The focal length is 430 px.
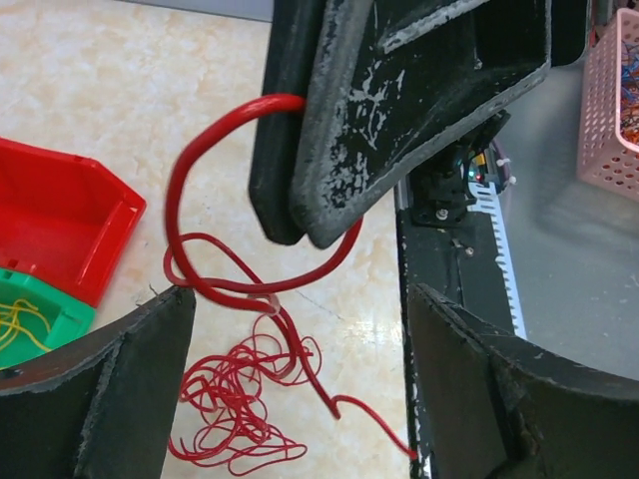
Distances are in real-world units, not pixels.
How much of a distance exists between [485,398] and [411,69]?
6.7 cm

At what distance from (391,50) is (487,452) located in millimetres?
79

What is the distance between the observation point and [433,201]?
0.515 meters

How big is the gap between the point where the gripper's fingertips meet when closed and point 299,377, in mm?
281

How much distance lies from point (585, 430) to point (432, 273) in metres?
0.435

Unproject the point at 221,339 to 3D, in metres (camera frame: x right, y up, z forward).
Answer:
(-0.095, -0.096, 0.410)

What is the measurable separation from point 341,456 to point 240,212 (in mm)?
267

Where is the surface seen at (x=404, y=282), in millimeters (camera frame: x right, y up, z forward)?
(93, -47, 477)

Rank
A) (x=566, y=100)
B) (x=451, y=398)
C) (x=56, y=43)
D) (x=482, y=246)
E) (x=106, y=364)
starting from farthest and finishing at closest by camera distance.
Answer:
(x=566, y=100) > (x=56, y=43) > (x=482, y=246) > (x=451, y=398) > (x=106, y=364)

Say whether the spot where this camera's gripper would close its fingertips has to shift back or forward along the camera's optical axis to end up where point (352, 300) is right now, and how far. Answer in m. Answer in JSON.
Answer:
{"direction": "forward", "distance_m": 0.305}

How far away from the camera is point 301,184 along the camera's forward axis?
0.231ft

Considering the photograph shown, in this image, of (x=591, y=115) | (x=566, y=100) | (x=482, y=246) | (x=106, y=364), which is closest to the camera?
(x=106, y=364)

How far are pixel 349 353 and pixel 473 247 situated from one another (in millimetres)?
196

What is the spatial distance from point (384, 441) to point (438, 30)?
0.379 metres

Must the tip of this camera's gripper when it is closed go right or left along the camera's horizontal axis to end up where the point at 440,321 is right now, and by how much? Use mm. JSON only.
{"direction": "right", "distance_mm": 38}

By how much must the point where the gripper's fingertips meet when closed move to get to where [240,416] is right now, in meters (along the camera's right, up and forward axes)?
(-0.064, -0.139, 0.231)

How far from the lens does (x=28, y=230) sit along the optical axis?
0.425 meters

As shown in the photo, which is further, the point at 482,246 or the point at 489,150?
the point at 489,150

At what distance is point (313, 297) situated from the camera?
0.448 m

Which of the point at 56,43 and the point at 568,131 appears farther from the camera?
the point at 568,131

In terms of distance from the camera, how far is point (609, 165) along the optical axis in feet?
1.784

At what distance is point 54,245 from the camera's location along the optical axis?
0.421m

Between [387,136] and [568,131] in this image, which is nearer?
[387,136]

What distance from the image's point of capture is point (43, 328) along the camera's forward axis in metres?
0.365

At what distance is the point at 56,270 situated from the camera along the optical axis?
0.409 metres

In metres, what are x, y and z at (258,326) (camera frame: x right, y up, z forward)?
(-0.061, -0.086, 0.422)

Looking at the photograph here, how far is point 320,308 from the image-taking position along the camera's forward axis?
0.443 metres
